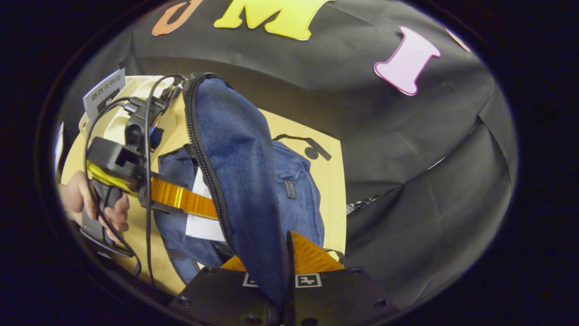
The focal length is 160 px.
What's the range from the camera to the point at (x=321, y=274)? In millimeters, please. 64mm
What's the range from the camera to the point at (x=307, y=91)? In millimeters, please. 505mm
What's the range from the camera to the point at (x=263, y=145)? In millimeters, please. 81mm
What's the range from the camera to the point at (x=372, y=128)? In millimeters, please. 558mm
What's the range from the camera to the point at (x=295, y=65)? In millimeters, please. 427mm
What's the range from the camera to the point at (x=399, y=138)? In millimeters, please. 541mm
